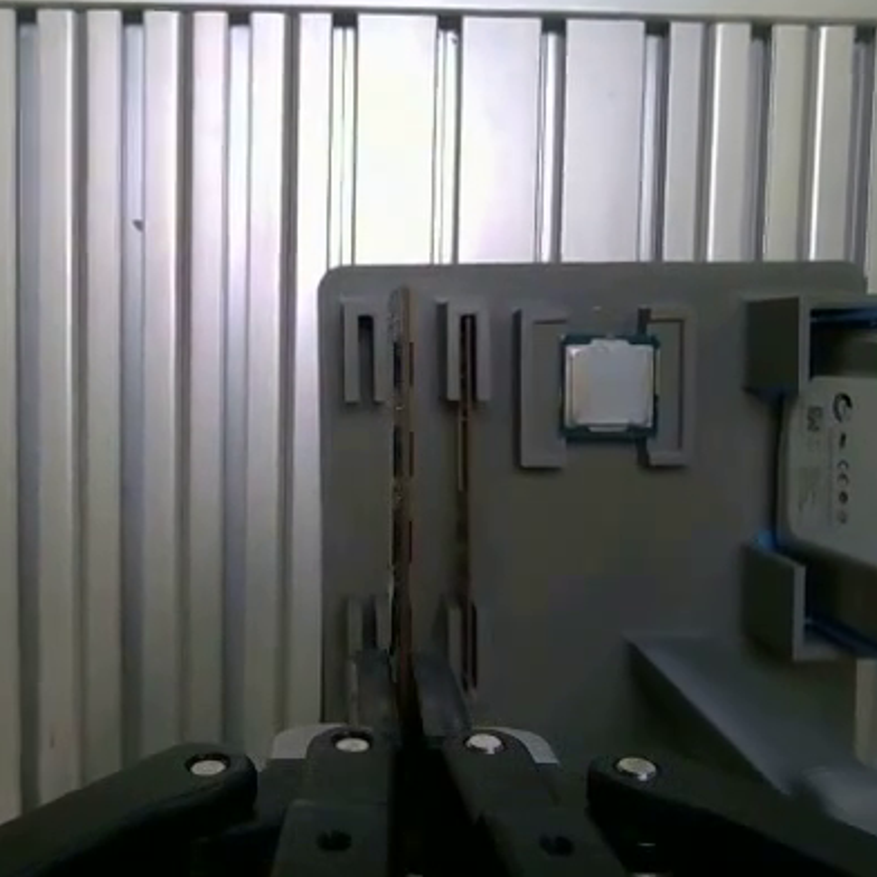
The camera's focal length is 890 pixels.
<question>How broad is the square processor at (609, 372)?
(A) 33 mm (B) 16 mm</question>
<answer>A</answer>
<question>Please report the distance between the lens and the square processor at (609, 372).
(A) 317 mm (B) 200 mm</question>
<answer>A</answer>
